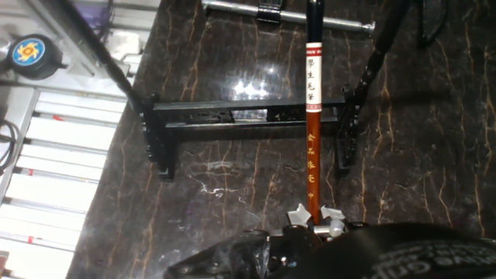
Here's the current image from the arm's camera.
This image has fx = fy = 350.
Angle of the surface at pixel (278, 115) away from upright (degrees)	2 degrees
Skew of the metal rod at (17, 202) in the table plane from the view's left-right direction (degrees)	10 degrees
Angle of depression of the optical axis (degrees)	67 degrees
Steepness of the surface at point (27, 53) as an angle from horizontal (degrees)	4 degrees
